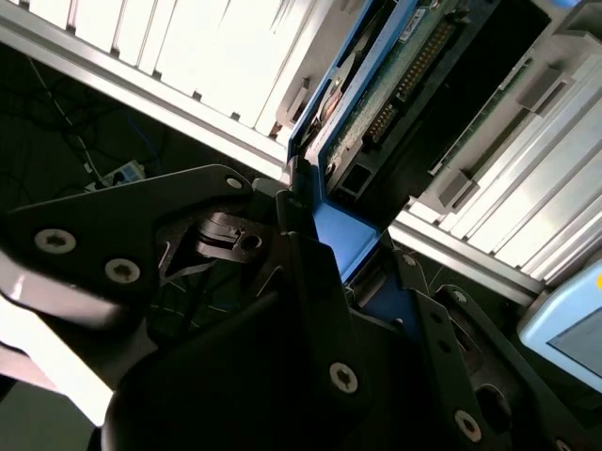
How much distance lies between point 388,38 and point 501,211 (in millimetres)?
321

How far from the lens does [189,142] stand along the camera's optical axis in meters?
1.242

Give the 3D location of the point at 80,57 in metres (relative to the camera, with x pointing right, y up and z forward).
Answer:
(-0.201, 0.152, 0.337)

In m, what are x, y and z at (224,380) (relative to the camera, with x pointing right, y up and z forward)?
(-0.013, -0.027, 0.063)

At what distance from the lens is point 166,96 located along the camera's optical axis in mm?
350

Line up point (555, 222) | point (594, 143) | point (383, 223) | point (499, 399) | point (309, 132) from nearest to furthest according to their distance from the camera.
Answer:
point (499, 399), point (383, 223), point (309, 132), point (594, 143), point (555, 222)

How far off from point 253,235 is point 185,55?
284 millimetres

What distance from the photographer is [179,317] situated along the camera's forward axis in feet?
5.370

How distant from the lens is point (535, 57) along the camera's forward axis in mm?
311

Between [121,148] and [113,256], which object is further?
[121,148]

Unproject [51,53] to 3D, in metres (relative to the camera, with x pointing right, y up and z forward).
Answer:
(-0.225, 0.154, 0.332)

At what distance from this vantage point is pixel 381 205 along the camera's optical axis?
0.125 m

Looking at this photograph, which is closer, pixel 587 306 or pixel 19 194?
pixel 587 306

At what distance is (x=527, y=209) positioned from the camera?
39.3 cm

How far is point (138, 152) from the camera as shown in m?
1.263

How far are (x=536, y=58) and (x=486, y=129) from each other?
67 millimetres

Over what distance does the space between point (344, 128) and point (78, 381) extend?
121 mm

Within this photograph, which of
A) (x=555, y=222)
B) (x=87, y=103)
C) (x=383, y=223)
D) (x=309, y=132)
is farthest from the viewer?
(x=87, y=103)

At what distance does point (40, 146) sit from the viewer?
49.51 inches

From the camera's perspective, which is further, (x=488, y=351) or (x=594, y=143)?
(x=594, y=143)

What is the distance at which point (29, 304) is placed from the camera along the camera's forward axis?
64 millimetres

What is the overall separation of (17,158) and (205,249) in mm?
1533

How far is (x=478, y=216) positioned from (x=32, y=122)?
139.7 cm
